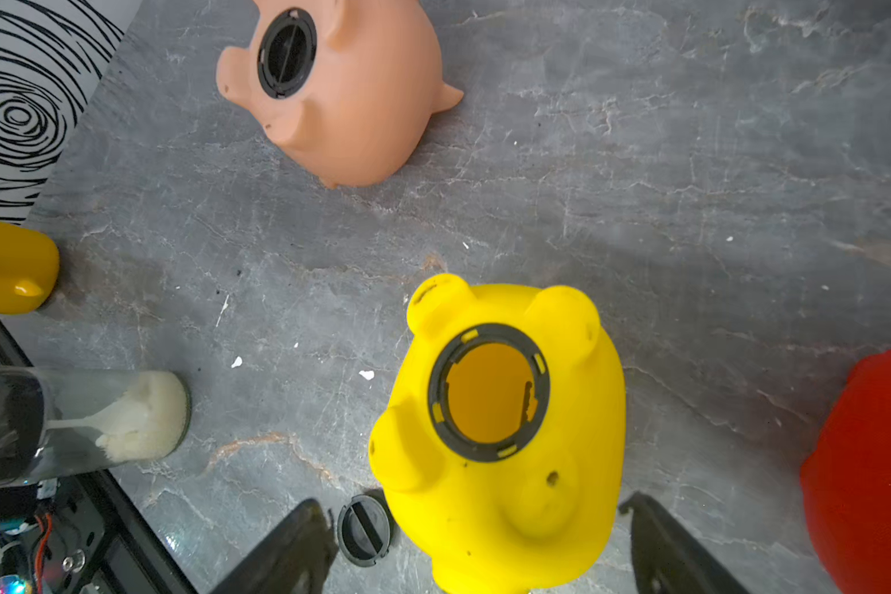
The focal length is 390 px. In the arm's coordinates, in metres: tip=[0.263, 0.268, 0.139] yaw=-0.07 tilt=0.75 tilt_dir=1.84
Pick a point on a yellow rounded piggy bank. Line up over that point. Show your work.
Yellow rounded piggy bank: at (496, 442)
Spot straight below the gripper: (504, 490)
Error right in the picture ≈ -0.004 m
Error up in the picture ≈ 0.013 m
Picture right, in the arm's axes = (cos(yaw), sin(yaw)) = (cos(-0.07), sin(-0.07)) = (0.998, -0.070)
Picture up, in the arm's axes = (-sin(yaw), cos(yaw)) = (0.070, 0.998)
Move = error right * picture right + error up * picture up = -0.004 * (0.998, -0.070) + 0.013 * (0.070, 0.998) = (-0.003, 0.013) m
Target = tip + move = (0.263, 0.268) + (-0.003, 0.013) = (0.260, 0.281) m
Length of the move = sqrt((-0.003)^2 + 0.013^2) = 0.013 m
Lined up before the move (within 0.02 m)? 0.013 < 0.02, so yes
